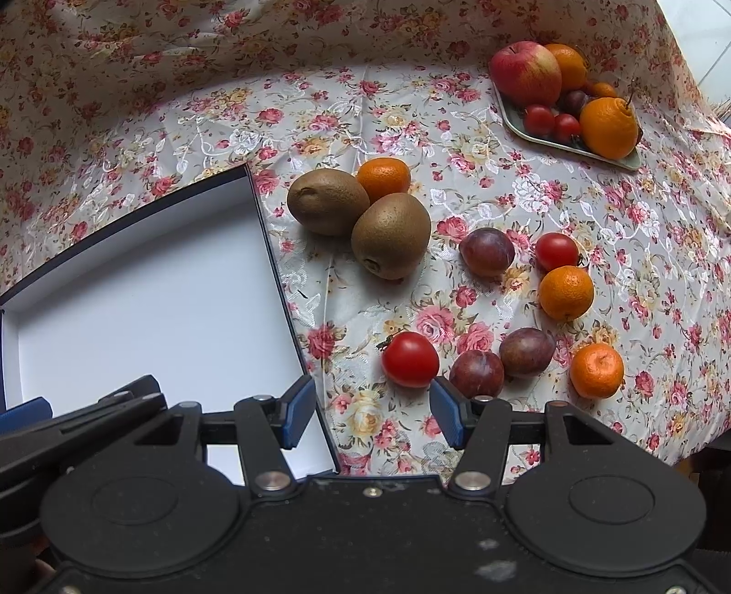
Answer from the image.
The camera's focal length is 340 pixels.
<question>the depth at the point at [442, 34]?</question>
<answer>0.292 meters</answer>
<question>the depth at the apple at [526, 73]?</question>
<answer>0.244 meters</answer>
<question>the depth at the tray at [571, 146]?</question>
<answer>0.283 meters</answer>
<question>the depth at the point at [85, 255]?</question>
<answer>0.207 meters</answer>
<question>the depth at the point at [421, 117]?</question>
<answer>0.286 meters</answer>
